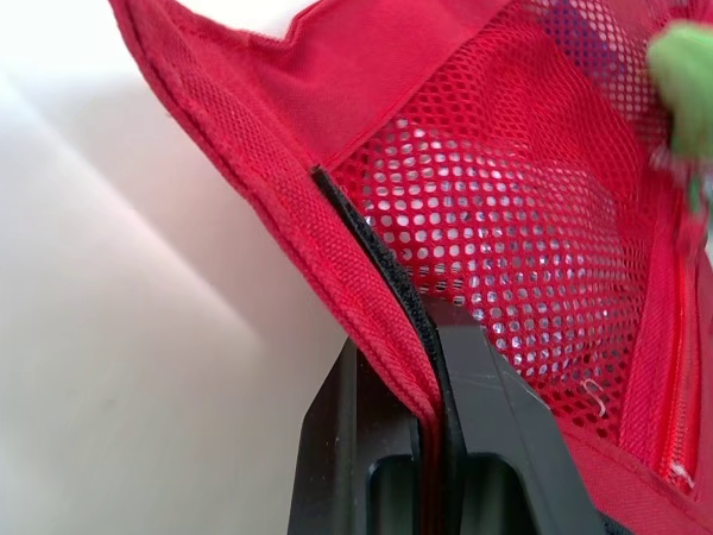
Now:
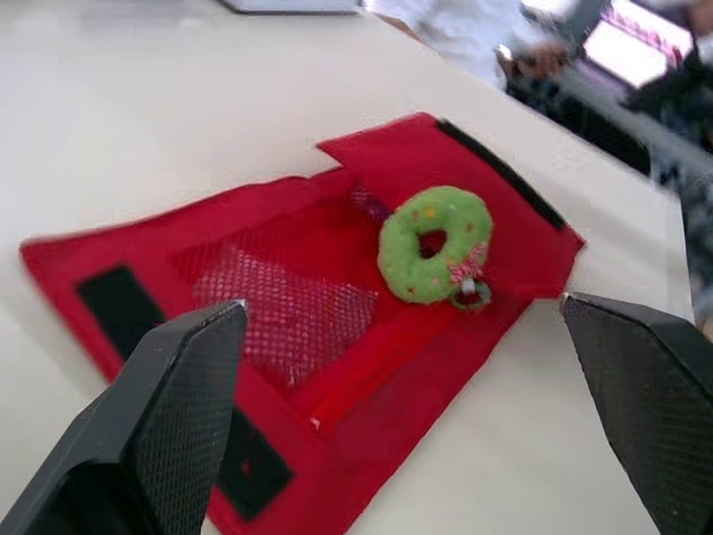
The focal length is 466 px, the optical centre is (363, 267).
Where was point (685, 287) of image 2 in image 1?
out of view
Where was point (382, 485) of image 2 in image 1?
out of view
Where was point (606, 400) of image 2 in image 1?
on the gripper
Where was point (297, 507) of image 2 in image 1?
out of view
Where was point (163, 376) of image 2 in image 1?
on the gripper
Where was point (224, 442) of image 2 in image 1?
on the gripper
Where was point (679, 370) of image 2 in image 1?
on the gripper
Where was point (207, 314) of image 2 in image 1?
on the gripper
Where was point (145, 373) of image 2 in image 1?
on the gripper
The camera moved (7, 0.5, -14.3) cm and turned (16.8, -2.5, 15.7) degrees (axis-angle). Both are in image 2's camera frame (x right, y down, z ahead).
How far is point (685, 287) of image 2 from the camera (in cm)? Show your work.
In image 1: out of view, so can't triangulate
Depth by eye ≈ 43.9 cm
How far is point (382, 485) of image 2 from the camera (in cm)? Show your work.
In image 1: out of view, so can't triangulate
Depth by eye ≈ 19.5 cm
